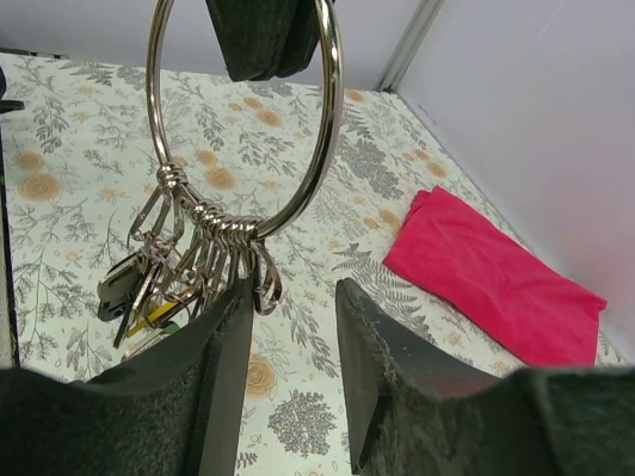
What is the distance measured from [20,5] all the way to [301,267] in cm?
53.4

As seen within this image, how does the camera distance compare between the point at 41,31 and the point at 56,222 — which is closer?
the point at 56,222

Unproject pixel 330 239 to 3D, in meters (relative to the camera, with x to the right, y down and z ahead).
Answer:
(0.015, 0.001, 0.587)

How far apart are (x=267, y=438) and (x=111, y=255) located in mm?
226

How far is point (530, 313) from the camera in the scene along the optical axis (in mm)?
609

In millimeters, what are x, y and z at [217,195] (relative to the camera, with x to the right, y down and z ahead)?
(-121, -52, 561)

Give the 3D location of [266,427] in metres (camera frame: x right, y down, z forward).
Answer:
(-0.043, 0.160, 0.395)

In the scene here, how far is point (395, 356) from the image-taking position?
8.6 cm

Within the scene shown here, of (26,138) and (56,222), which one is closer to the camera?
(56,222)

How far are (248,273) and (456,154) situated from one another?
0.811 metres

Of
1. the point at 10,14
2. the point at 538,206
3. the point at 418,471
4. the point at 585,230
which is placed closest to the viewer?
the point at 418,471

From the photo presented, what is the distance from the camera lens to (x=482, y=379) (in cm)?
7.0

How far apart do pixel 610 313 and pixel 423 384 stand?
76.0 centimetres

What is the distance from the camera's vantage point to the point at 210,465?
0.077 metres

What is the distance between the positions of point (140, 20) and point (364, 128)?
401 mm

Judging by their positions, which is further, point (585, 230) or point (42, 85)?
point (585, 230)

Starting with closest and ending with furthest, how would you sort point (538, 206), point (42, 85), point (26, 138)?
point (26, 138)
point (42, 85)
point (538, 206)

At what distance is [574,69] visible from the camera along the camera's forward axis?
704 millimetres

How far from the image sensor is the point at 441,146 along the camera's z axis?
887 millimetres

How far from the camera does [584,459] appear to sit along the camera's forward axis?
0.103 ft

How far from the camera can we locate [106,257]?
1.453ft

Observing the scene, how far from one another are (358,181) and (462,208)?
16.2 centimetres

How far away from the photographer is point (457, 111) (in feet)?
2.896
